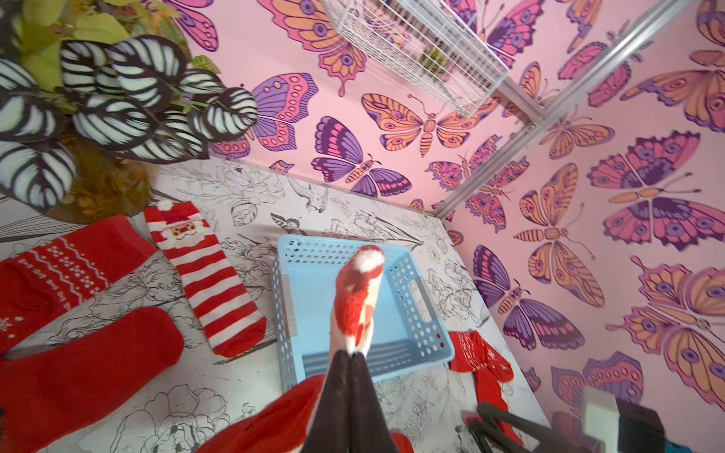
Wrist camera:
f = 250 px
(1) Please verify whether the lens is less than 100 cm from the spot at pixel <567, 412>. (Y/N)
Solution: Y
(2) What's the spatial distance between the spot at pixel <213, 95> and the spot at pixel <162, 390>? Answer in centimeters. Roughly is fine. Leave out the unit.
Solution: 31
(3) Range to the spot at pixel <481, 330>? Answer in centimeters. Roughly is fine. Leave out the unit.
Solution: 66
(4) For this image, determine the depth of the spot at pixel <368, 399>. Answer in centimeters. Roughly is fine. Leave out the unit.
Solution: 7
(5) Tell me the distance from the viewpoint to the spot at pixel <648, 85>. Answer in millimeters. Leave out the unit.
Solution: 551
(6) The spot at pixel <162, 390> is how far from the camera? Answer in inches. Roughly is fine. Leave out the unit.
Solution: 11
